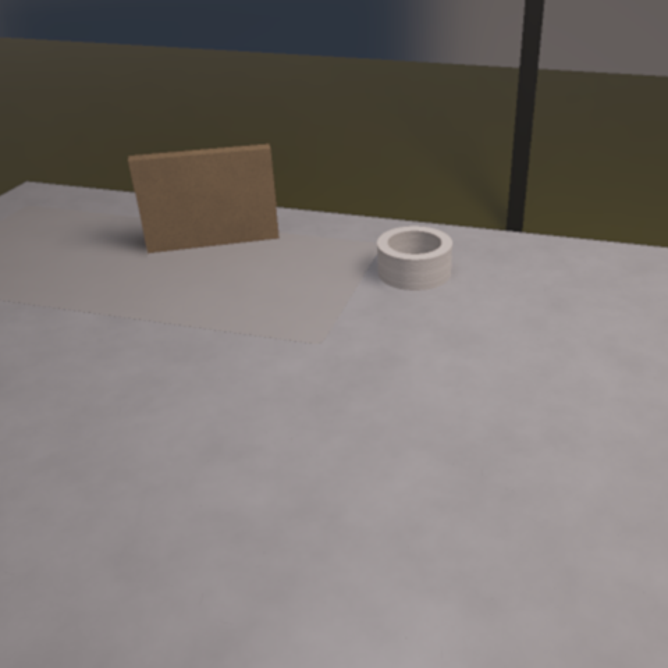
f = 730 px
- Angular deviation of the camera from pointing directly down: 57 deg
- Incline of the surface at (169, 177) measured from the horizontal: 90 deg
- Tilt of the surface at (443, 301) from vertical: 90 deg
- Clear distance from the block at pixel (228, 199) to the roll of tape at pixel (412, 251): 18.3cm
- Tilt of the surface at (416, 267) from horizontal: 90 deg
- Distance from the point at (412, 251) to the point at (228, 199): 28.2cm
